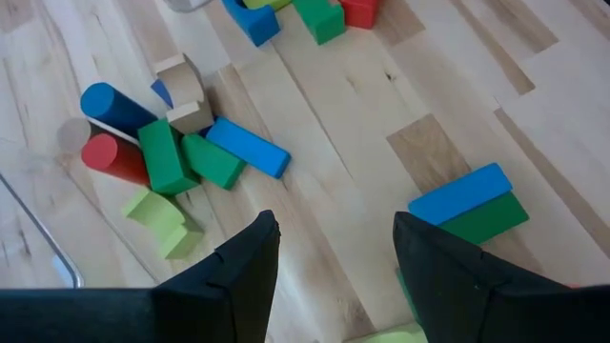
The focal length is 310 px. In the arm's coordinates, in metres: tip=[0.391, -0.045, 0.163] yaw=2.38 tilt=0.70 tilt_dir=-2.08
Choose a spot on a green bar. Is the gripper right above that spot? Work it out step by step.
Green bar: at (479, 224)
Going straight down, the gripper lands at: (359, 257)
Error right in the image ≈ 0.092 m
Error up in the image ≈ 0.022 m
Image right, in the arm's axes = (cos(yaw), sin(yaw)) = (cos(2.38), sin(2.38)) = (-0.724, 0.690)
Image up, in the arm's axes = (-sin(yaw), cos(yaw)) = (-0.690, -0.724)
Move = error right × image right + error up × image up = 0.092 × (-0.724, 0.690) + 0.022 × (-0.690, -0.724) = (-0.082, 0.048) m
Goal = tip + move = (0.391, -0.045) + (-0.082, 0.048) = (0.309, 0.003) m
Length of the move = √((-0.082)² + 0.048²) = 0.095 m
Lined up (within 0.02 m)? 0.095 ≥ 0.02, so no
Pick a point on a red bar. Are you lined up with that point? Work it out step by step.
Red bar: at (111, 155)
Going straight down, the gripper lands at: (359, 257)
Error right in the image ≈ -0.181 m
Error up in the image ≈ 0.072 m
Image right, in the arm's axes = (cos(yaw), sin(yaw)) = (cos(2.38), sin(2.38)) = (-0.724, 0.690)
Image up, in the arm's axes = (-sin(yaw), cos(yaw)) = (-0.690, -0.724)
Move = error right × image right + error up × image up = -0.181 × (-0.724, 0.690) + 0.072 × (-0.690, -0.724) = (0.081, -0.177) m
Goal = tip + move = (0.391, -0.045) + (0.081, -0.177) = (0.472, -0.222) m
Length of the move = √(0.081² + (-0.177)²) = 0.195 m
Lined up (within 0.02 m)? 0.195 ≥ 0.02, so no
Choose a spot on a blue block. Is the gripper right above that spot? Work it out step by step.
Blue block: at (483, 185)
Going straight down, the gripper lands at: (359, 257)
Error right in the image ≈ 0.099 m
Error up in the image ≈ 0.051 m
Image right, in the arm's axes = (cos(yaw), sin(yaw)) = (cos(2.38), sin(2.38)) = (-0.724, 0.690)
Image up, in the arm's axes = (-sin(yaw), cos(yaw)) = (-0.690, -0.724)
Move = error right × image right + error up × image up = 0.099 × (-0.724, 0.690) + 0.051 × (-0.690, -0.724) = (-0.107, 0.031) m
Goal = tip + move = (0.391, -0.045) + (-0.107, 0.031) = (0.284, -0.014) m
Length of the move = √((-0.107)² + 0.031²) = 0.111 m
Lined up (within 0.02 m)? 0.111 ≥ 0.02, so no
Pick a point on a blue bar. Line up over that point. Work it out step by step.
Blue bar: at (107, 105)
Going straight down, the gripper lands at: (359, 257)
Error right in the image ≈ -0.189 m
Error up in the image ≈ 0.114 m
Image right, in the arm's axes = (cos(yaw), sin(yaw)) = (cos(2.38), sin(2.38)) = (-0.724, 0.690)
Image up, in the arm's axes = (-sin(yaw), cos(yaw)) = (-0.690, -0.724)
Move = error right × image right + error up × image up = -0.189 × (-0.724, 0.690) + 0.114 × (-0.690, -0.724) = (0.058, -0.213) m
Goal = tip + move = (0.391, -0.045) + (0.058, -0.213) = (0.449, -0.258) m
Length of the move = √(0.058² + (-0.213)²) = 0.221 m
Lined up to begin with (within 0.02 m)? 0.221 ≥ 0.02, so no
